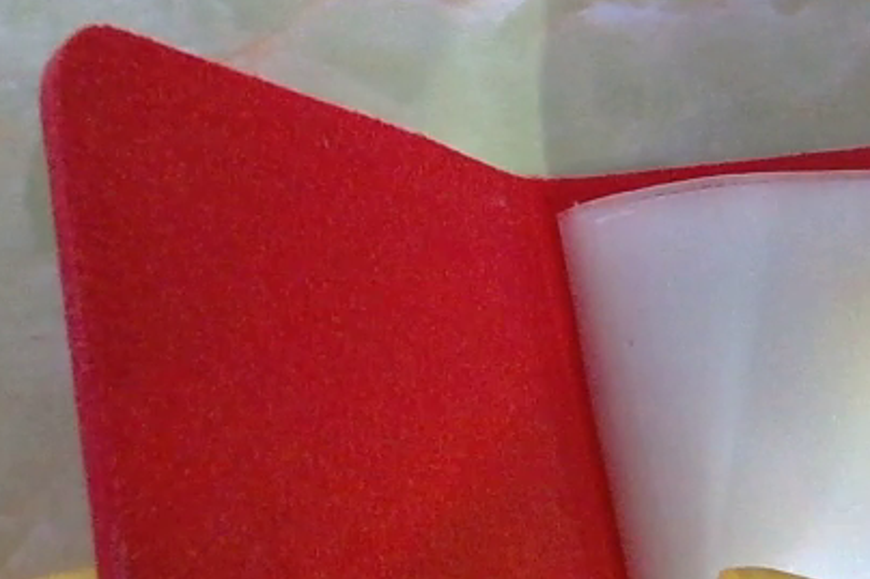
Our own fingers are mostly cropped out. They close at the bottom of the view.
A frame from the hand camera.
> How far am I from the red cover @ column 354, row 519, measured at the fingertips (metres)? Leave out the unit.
0.028
